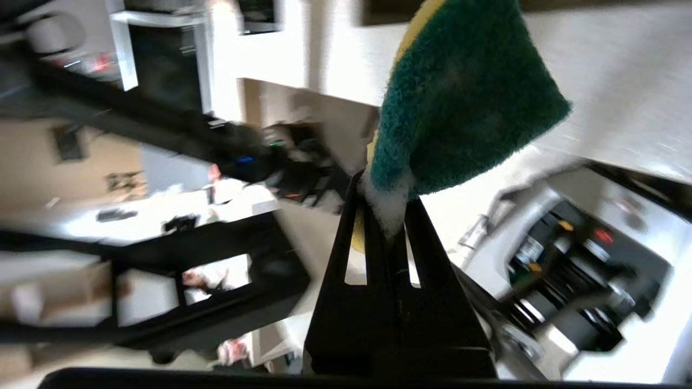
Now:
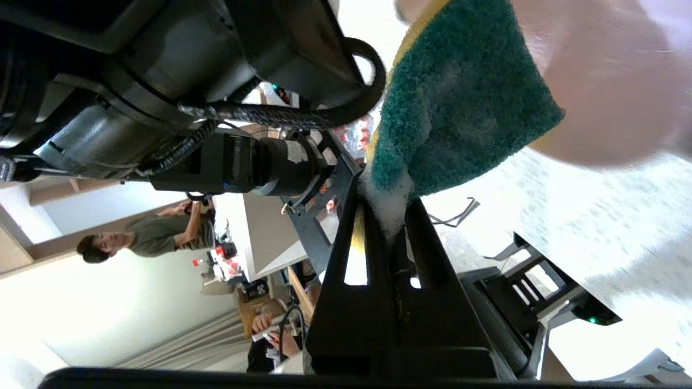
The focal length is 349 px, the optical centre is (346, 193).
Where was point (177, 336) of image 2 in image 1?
out of view
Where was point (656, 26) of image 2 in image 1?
out of view
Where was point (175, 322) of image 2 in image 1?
out of view
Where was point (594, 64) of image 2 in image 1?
out of view
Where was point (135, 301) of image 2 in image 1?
out of view
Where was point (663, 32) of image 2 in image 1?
out of view
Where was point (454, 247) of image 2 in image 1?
hidden
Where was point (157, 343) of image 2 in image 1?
out of view
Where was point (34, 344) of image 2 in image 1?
out of view
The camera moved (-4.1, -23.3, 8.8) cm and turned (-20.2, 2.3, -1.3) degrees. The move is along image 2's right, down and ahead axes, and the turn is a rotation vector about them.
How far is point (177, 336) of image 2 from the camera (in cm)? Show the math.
Same point in image 1: out of view, so can't triangulate
Depth by eye: about 401.1 cm
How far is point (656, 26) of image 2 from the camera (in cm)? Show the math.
Same point in image 1: out of view, so can't triangulate
Depth by eye: about 14.7 cm
